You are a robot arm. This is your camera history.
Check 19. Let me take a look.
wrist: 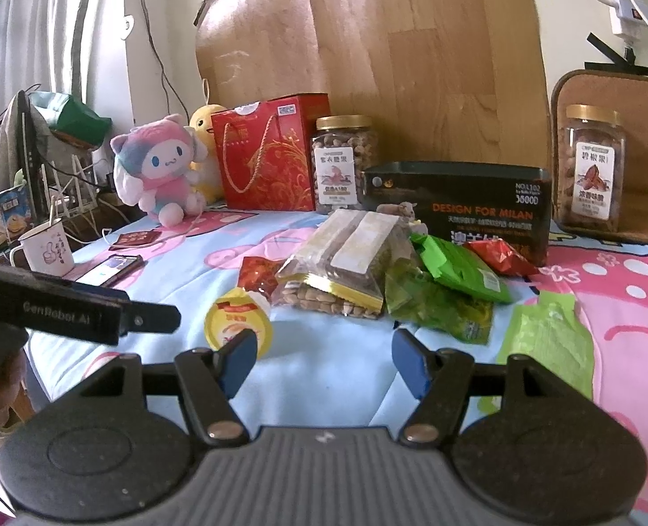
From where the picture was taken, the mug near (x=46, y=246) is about 38.7 cm away.
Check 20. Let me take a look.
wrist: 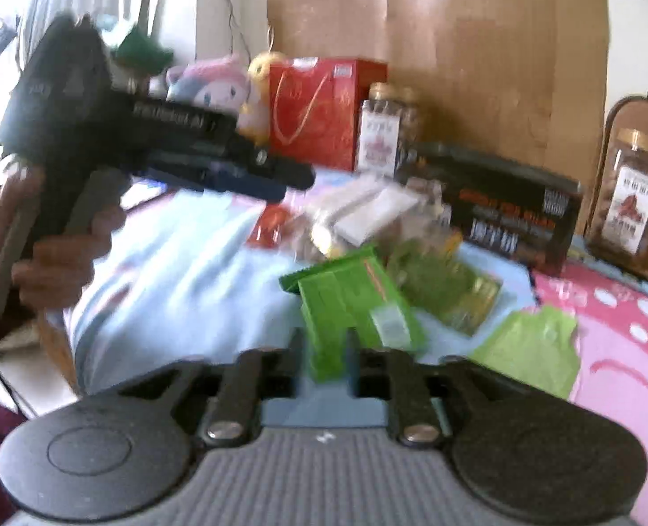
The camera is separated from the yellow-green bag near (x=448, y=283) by 23.1 cm.
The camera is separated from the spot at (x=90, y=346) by 17.8 cm.
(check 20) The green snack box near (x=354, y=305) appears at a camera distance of 19.6 cm.
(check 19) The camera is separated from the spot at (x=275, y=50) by 60.0 cm.
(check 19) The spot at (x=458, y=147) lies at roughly 51.3 cm from the camera.
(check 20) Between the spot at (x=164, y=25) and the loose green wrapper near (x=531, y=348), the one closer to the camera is the loose green wrapper near (x=531, y=348).
